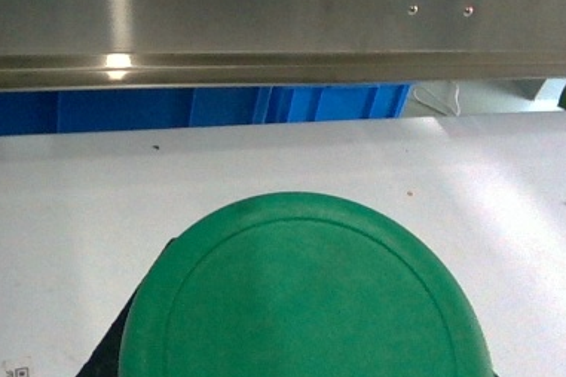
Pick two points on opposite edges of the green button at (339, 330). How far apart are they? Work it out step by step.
Physical size ≈ 4.1 cm
Endpoints: (124, 330), (480, 330)
Size in the image = 480 − 124 = 356 px
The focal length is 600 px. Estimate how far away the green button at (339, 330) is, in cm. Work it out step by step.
Distance from the camera = focal length × physical size / size in the image = 600 × 4.1 / 356 = 6.9 cm
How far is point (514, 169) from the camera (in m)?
0.606
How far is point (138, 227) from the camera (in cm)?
47.1
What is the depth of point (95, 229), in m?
0.464
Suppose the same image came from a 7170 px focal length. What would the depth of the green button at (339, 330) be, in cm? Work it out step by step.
Distance from the camera = focal length × physical size / size in the image = 7170 × 4.1 / 356 = 82.6 cm
